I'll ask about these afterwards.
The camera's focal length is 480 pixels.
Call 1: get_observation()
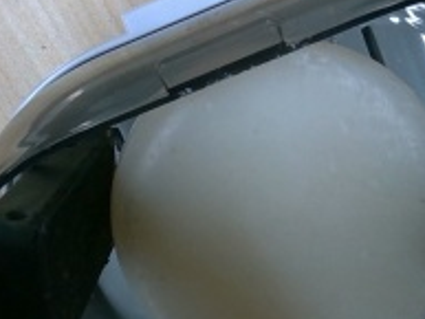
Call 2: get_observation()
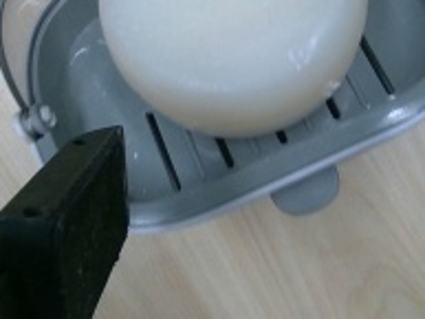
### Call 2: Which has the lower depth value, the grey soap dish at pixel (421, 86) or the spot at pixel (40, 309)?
spot at pixel (40, 309)

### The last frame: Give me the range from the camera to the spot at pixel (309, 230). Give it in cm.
18.9

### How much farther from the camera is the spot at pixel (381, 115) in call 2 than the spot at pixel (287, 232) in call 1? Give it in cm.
7.5

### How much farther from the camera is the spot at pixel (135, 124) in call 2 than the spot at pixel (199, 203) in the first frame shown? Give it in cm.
9.8

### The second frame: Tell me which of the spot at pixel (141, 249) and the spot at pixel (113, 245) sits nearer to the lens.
spot at pixel (113, 245)

